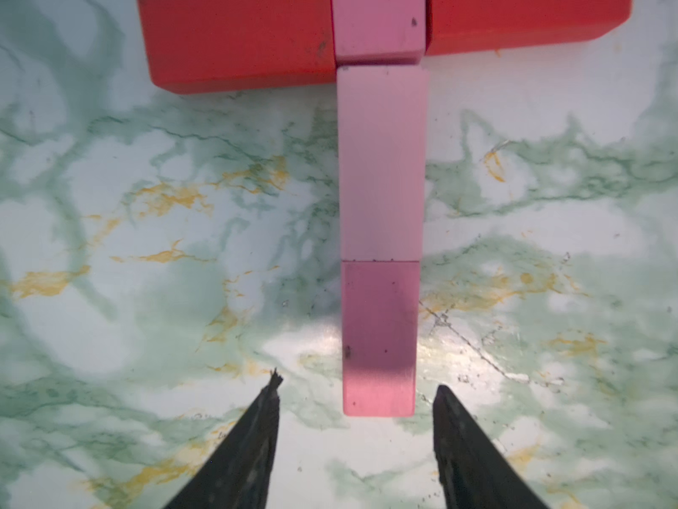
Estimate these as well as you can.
- Give me the depth of the deeper pink block at x=379, y=336. (in inches)
- Roughly 4 in.
- Let me know the depth of pixel x=519, y=202. (in inches)
- Roughly 4 in.
- Tell me the distance between the pink rectangular block at x=376, y=30 and the deeper pink block at x=379, y=336. (in inches)
- Roughly 4 in.
- I need the actual distance from pixel x=362, y=398 to the pale pink block at x=379, y=163, not the on-screen one. (in inches)
- Roughly 3 in.
- In terms of distance to the camera, which is greater: pixel x=390, y=142 or pixel x=362, y=398?
- Pixel x=362, y=398.
- Not the pixel distance, the real one: how far is pixel x=390, y=142 from pixel x=615, y=164 (inches)?
- Roughly 4 in.
- In the actual world, pixel x=648, y=490 is how far from pixel x=519, y=202 (inches)?
- Roughly 6 in.
- How far is the pink rectangular block at x=376, y=30 from me, looking through this camera (inches)?
- Roughly 3 in.
